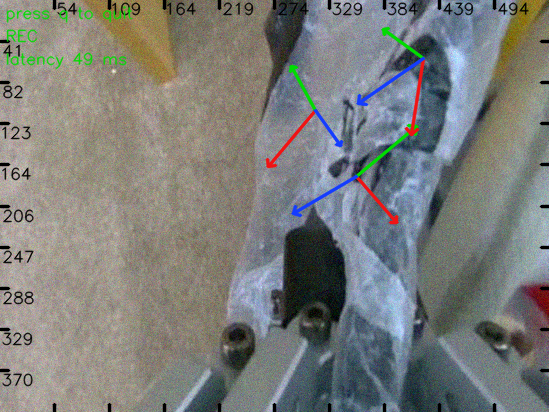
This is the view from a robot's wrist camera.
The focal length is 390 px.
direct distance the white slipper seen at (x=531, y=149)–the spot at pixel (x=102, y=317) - 467 mm
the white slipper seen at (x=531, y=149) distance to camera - 116 mm
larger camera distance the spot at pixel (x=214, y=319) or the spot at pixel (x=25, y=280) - the spot at pixel (x=25, y=280)
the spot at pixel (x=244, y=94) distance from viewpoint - 471 mm
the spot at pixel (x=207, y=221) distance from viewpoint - 455 mm
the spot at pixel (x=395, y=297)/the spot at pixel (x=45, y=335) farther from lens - the spot at pixel (x=45, y=335)
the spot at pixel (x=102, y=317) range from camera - 470 mm
